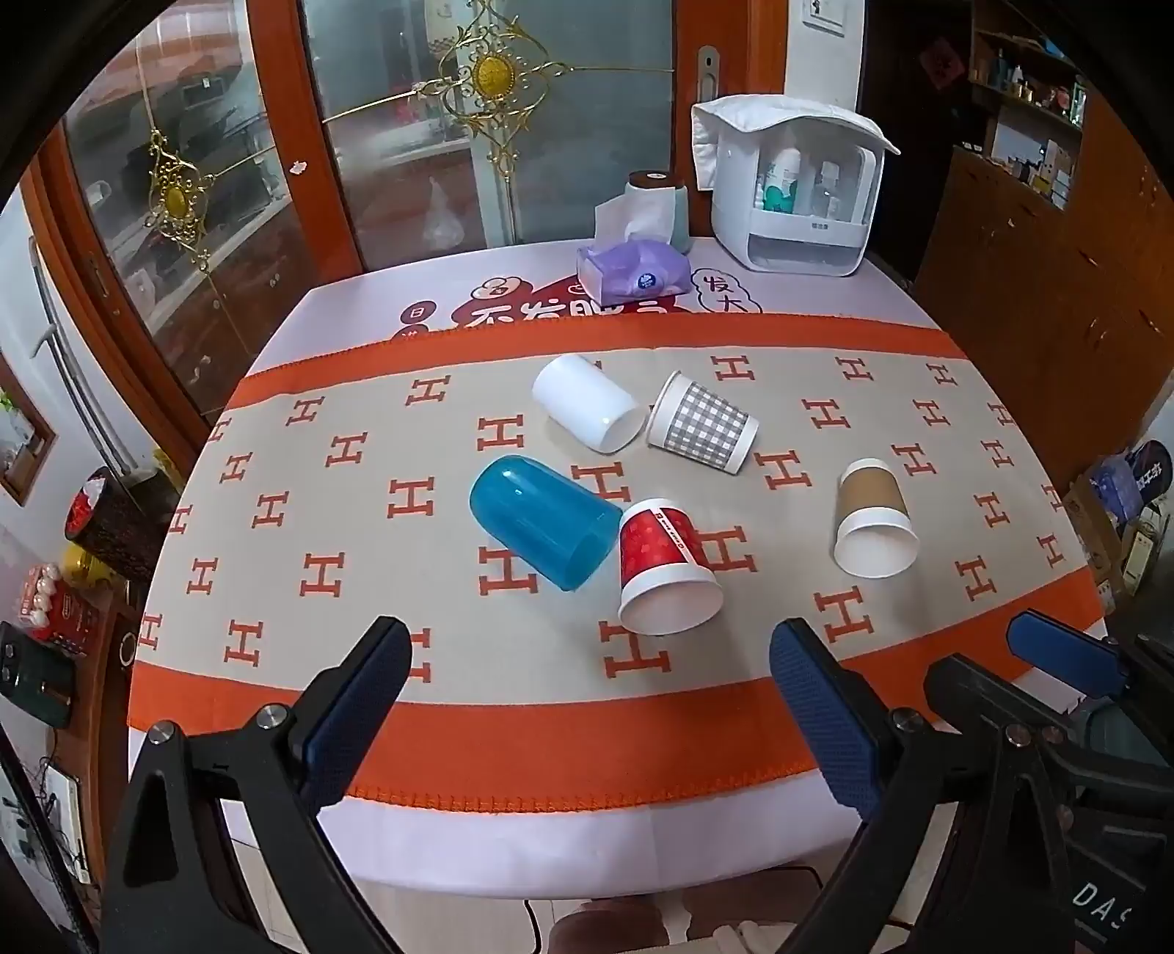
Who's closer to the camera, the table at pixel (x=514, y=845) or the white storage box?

the table

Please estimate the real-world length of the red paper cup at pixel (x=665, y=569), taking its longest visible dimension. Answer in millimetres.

92 mm

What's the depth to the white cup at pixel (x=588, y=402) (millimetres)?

376 mm

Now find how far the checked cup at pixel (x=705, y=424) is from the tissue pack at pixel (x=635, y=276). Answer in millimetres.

288 mm

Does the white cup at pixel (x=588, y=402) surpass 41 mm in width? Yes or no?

yes

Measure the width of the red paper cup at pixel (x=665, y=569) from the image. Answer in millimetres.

57 mm

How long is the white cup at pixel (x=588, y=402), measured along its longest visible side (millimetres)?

102 mm

